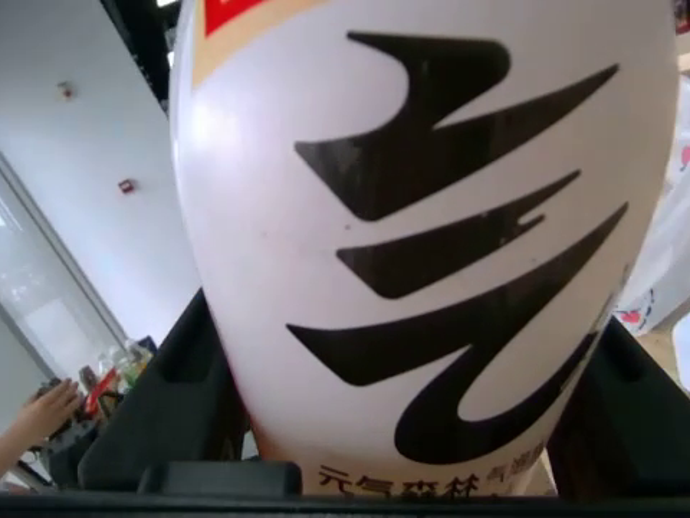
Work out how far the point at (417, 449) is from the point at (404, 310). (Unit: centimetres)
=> 3 cm
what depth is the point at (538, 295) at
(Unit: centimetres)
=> 6 cm
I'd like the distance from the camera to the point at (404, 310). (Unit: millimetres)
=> 62 mm
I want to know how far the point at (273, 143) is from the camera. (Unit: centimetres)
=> 6 cm
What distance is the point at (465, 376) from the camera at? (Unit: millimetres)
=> 67 mm
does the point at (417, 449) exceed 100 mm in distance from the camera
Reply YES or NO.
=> NO
